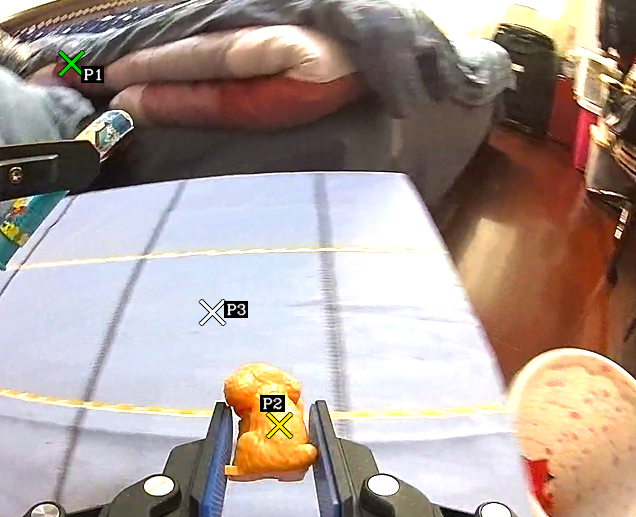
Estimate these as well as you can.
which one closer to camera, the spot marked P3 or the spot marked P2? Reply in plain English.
Should be the spot marked P2.
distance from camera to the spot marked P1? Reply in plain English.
Close to 31.5 in.
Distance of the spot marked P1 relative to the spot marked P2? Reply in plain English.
Somewhere around 45.0 in.
